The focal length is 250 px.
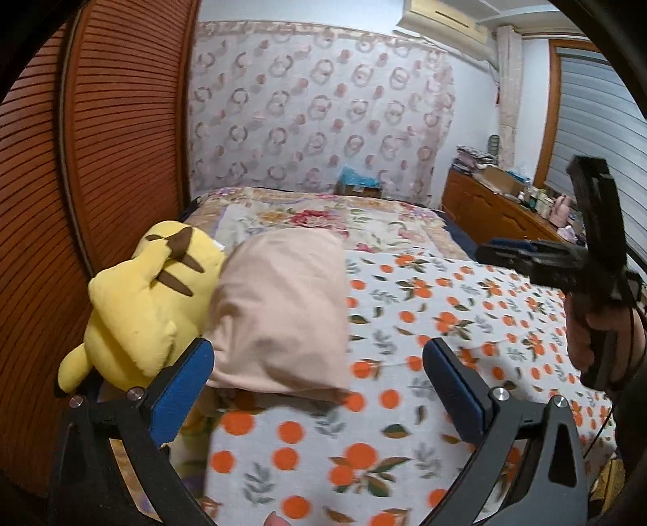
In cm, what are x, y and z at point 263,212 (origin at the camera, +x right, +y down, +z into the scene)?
(-25.2, -27.8, 112.5)

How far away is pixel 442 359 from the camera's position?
0.087m

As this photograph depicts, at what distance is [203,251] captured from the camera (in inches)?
18.82

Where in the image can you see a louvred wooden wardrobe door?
(101, 162)

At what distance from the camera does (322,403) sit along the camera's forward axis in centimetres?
18.5

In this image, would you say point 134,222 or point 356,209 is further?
point 356,209

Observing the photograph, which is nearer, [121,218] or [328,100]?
[121,218]

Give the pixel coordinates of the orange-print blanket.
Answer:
(425, 331)

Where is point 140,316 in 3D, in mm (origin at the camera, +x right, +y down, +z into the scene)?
(-258, 65, 294)

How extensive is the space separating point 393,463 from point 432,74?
238.5 cm

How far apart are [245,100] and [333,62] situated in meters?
0.741

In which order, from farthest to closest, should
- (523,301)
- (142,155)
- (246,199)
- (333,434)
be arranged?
(246,199)
(142,155)
(523,301)
(333,434)

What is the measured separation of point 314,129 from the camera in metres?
1.724

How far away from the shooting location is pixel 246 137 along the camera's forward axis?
5.593 ft

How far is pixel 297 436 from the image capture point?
160 millimetres

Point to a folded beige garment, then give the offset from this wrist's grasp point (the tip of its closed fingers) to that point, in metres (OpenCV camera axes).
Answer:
(279, 315), offset (-0.031, 0.001, 0.070)

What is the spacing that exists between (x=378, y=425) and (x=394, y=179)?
2.117 m

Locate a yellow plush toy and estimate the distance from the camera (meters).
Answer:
(150,299), 0.328 meters

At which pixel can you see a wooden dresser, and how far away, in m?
(493,210), 1.450 m

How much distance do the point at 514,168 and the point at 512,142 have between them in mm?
243

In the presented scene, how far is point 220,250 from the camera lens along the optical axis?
1.731 ft

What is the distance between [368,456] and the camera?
14.8 cm
